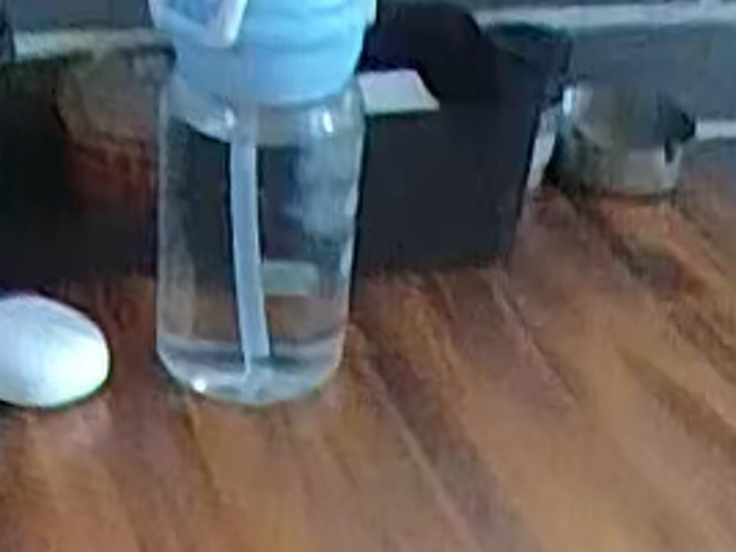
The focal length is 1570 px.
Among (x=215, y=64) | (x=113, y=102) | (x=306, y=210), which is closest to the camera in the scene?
(x=215, y=64)

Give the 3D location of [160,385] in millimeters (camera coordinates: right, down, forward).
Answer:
(-85, 45, 640)

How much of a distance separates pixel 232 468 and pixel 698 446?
0.192 metres

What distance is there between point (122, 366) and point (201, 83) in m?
0.135

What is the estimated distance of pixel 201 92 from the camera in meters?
0.582

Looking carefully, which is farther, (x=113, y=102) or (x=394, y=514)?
(x=113, y=102)

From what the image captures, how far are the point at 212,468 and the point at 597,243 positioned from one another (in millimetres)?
288

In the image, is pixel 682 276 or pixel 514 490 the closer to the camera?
pixel 514 490

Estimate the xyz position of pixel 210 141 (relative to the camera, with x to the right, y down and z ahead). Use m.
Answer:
(-0.058, -0.049, 0.583)

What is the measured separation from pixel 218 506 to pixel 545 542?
0.401 feet

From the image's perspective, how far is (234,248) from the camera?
63.1cm

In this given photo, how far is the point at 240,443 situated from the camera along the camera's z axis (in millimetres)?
608

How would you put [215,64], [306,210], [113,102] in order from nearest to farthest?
[215,64] < [306,210] < [113,102]

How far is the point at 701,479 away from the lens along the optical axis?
2.041 feet

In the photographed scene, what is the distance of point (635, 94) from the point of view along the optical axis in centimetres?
90.5

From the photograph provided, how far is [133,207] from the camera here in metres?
0.715

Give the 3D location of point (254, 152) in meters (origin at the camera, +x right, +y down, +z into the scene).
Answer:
(-0.042, -0.045, 0.575)

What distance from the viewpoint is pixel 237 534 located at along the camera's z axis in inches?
22.34

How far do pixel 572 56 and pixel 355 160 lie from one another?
299mm

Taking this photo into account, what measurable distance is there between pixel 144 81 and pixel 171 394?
15.9cm

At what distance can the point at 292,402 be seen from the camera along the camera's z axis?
0.629 meters

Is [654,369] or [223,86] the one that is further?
[654,369]

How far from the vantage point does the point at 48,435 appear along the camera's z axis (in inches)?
23.76
